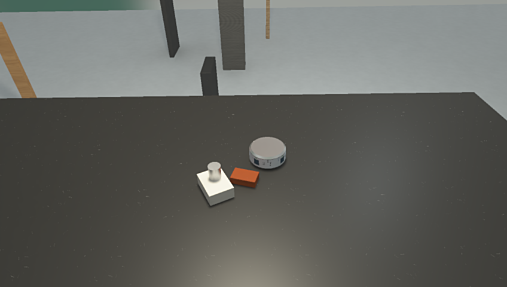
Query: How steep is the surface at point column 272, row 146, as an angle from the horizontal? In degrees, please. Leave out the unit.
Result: 0
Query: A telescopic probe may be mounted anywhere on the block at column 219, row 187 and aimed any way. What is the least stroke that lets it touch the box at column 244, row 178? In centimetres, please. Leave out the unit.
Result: 0.9
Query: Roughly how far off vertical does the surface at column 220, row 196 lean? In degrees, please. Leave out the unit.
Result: 1
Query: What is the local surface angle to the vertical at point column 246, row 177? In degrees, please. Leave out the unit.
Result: 88
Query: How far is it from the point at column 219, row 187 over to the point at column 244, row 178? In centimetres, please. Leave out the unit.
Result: 6.2
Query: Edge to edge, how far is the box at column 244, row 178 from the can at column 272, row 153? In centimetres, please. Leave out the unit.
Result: 2.8
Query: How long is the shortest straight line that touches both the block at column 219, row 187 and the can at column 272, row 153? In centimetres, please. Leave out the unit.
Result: 7.9
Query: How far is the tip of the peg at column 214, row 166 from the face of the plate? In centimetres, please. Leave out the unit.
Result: 2.9
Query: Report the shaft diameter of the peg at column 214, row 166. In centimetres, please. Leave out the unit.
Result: 2.7
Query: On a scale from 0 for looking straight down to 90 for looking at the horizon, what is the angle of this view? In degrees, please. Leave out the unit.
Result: 54
